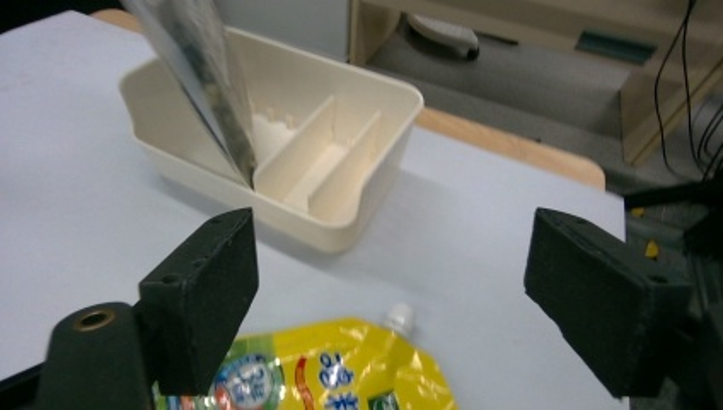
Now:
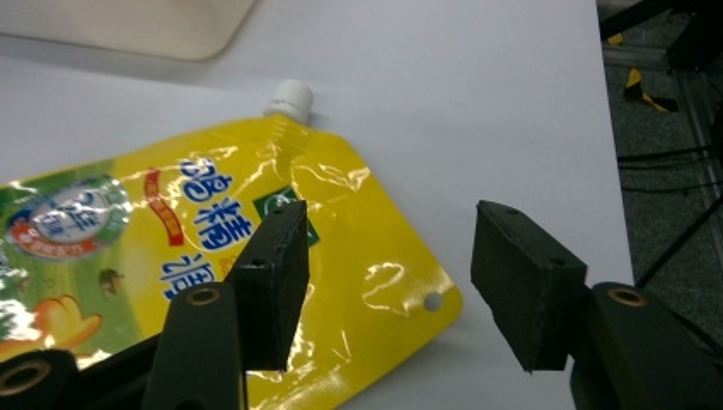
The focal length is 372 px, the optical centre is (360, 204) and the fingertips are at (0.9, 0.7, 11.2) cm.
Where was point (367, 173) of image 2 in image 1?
[448, 391]
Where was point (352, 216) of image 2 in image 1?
out of view
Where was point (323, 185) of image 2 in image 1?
[416, 395]
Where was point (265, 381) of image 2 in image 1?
out of view
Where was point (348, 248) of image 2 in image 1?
out of view
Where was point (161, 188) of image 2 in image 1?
[305, 373]
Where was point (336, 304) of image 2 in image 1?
out of view
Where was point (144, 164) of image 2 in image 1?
[294, 347]
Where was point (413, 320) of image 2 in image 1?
out of view
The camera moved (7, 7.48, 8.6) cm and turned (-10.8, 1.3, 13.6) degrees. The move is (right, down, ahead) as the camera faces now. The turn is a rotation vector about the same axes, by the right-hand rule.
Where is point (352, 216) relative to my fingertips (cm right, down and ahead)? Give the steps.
In image 1: out of view, so can't triangulate
Estimated depth: about 16.0 cm
Right of the camera = (x - centre x) * depth / focal length = (352 - 360) * 16.0 / 372 = -0.3 cm
Down from the camera = (y - centre y) * depth / focal length = (216 - 204) * 16.0 / 372 = 0.5 cm
From the fingertips = (right, down, depth) - fingertips = (-0.3, 0.5, 16.0) - (0.9, 0.7, 11.2) = (-1.2, -0.2, 4.8) cm
Between the fingers? no
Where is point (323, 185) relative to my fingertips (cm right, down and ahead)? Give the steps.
In image 1: (416, 395)
Lens distortion: small
With the camera's turn undone = (416, 395) rotated by (10.8, -1.3, -13.6) degrees = (436, 298)
Parallax in x = 436 - 323 = 113 px
Pixels from centre = 436 - 360 = 76 px
Depth = (focal length * move right - pixels from centre * move ahead) / parallax = (372 * 7 - 76 * 8.6) / 113 = (2604 - 653.6) / 113 = 1950.4 / 113 = 17.3 cm
Right of the camera = (x - centre x) * depth / focal length = (323 - 360) * 17.3 / 372 = -1.7 cm
Down from the camera = (y - centre y) * depth / focal length = (185 - 204) * 17.3 / 372 = -0.9 cm
From the fingertips = (right, down, depth) - fingertips = (-1.7, -0.9, 17.3) - (0.9, 0.7, 11.2) = (-2.6, -1.6, 6.1) cm
Between the fingers? no
